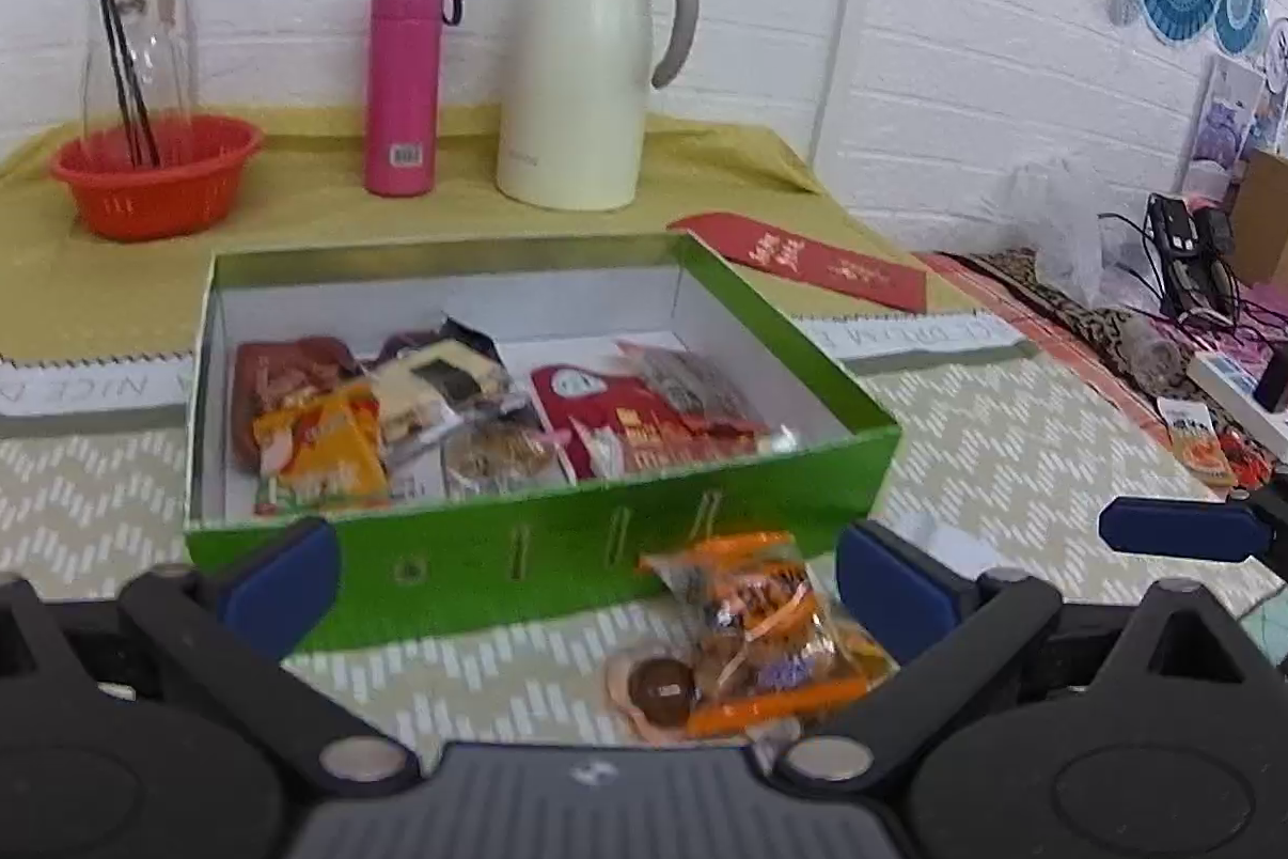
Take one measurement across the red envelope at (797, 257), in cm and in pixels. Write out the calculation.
Actual span ≈ 22.2 cm
Edge pixels: (677, 221), (926, 296)
Span in pixels = sqrt((926 - 677)^2 + (296 - 221)^2) = 260 px
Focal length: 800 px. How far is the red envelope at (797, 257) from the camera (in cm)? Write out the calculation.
Distance from the camera = focal length * actual span / span in pixels = 800 * 22.2 / 260 = 68.3 cm
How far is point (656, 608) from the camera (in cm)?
30.4
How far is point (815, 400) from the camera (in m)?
0.371
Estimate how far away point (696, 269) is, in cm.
46.9
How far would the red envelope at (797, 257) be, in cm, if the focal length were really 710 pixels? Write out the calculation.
Distance from the camera = focal length * actual span / span in pixels = 710 * 22.2 / 260 = 60.6 cm
